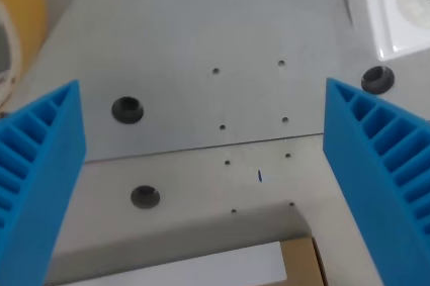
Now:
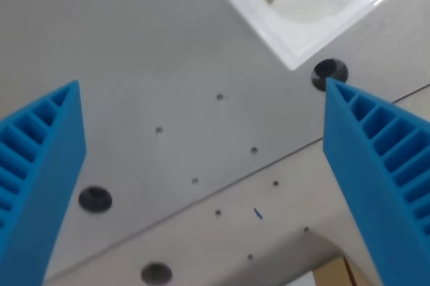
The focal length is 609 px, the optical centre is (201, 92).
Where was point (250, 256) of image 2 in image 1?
[234, 210]
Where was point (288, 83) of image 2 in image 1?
[344, 73]
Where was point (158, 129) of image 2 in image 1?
[215, 71]
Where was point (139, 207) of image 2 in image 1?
[162, 132]
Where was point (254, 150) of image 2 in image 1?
[285, 119]
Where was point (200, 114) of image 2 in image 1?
[257, 71]
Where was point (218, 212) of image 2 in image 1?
[227, 162]
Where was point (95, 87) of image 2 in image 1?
[181, 11]
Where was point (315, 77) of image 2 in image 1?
[362, 77]
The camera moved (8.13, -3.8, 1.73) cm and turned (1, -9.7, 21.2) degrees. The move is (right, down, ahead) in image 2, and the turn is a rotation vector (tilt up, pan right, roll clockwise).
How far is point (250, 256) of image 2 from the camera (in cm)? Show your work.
Match in image 1: (234, 210)
Lens distortion: small
Corrected for the turn = (234, 210) rotated by (-1, 9.7, -21.2) degrees = (382, 185)
Shift in x = 382 - 250 = 132 px
Pixels from centre = 382 - 201 = 181 px
Depth = (focal length · move right - pixels from centre · move ahead) / shift = (609 · 8.13 - 181 · 1.73) / 132 = (4951.17 - 313.13) / 132 = 4638.04 / 132 = 35.1 cm
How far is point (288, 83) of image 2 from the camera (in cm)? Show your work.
Match in image 1: (344, 73)
Lens distortion: small
Corrected for the turn = (344, 73) rotated by (-1, 9.7, -21.2) degrees = (440, 10)
Shift in x = 440 - 288 = 152 px
Pixels from centre = 440 - 201 = 239 px
Depth = (focal length · move right - pixels from centre · move ahead) / shift = (609 · 8.13 - 239 · 1.73) / 152 = (4951.17 - 413.47) / 152 = 4537.7 / 152 = 29.9 cm
